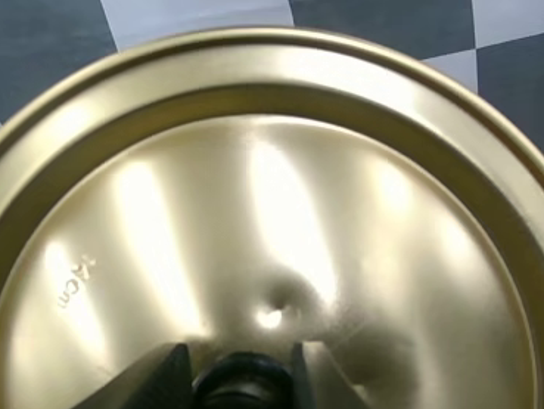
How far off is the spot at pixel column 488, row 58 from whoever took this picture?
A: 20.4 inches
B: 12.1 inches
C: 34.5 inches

A

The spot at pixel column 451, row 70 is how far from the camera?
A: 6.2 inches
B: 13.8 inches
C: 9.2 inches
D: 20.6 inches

D

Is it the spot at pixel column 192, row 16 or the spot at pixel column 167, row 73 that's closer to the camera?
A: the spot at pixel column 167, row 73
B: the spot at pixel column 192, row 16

A

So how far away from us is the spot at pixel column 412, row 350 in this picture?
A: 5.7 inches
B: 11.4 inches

A

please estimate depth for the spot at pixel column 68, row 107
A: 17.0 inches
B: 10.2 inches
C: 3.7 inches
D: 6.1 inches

D

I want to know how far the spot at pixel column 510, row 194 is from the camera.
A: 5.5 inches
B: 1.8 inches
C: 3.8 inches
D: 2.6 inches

A

